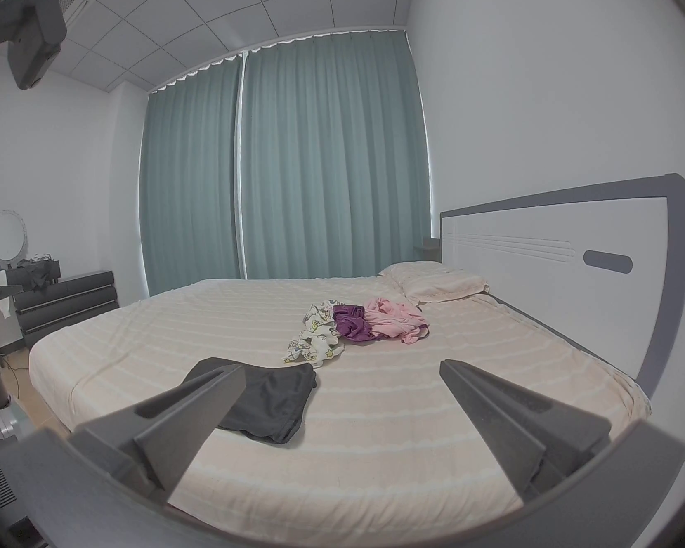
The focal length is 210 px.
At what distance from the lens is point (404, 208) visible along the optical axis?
5.836 ft

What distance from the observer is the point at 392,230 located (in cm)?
183.3

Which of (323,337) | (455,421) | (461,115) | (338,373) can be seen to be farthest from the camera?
(461,115)

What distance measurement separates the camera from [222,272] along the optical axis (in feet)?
6.58

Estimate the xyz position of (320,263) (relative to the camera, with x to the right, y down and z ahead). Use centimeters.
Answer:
(-19.5, -9.7, 191.2)

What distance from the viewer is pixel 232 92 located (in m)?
1.61

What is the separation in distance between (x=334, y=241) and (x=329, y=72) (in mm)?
1675

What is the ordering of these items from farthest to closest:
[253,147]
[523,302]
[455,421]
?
[253,147], [523,302], [455,421]

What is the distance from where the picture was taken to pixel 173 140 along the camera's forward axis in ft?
5.72

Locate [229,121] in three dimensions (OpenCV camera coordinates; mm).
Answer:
(-1146, -1531, 1681)

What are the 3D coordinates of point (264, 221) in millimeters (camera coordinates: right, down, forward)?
(-720, -477, 1869)

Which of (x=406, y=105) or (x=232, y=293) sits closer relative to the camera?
(x=232, y=293)

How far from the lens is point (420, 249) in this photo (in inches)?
71.45

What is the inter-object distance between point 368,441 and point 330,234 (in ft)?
5.48

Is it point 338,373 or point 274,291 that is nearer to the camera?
point 338,373

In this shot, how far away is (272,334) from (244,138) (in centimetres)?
194.6

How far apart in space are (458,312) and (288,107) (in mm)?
2145

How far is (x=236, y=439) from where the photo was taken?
0.997 ft

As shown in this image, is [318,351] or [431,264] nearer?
[318,351]

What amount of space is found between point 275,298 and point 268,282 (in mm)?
458

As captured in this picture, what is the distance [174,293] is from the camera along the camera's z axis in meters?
1.25

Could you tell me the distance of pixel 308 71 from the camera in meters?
1.54

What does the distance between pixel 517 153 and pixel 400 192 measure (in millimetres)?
1179
